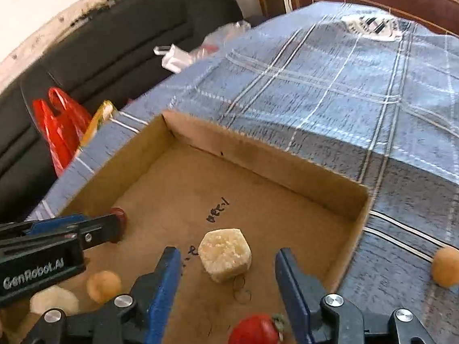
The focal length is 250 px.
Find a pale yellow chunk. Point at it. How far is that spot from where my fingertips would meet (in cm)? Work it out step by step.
Where the fingertips would meet: at (228, 258), depth ≈ 12.9 cm
Pale yellow chunk: at (225, 253), depth ≈ 14.5 cm
Ahead = object depth - fingertip depth = 14.5 - 12.9 = 1.6 cm
Right of the fingertips ≈ -0.2 cm
Down from the fingertips ≈ 0.1 cm
Distance = sqrt(ahead^2 + right^2 + down^2) = sqrt(1.6^2 + (-0.2)^2 + 0.1^2) = 1.6 cm
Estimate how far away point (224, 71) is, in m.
0.298
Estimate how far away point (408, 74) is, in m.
0.235
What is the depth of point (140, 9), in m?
0.805
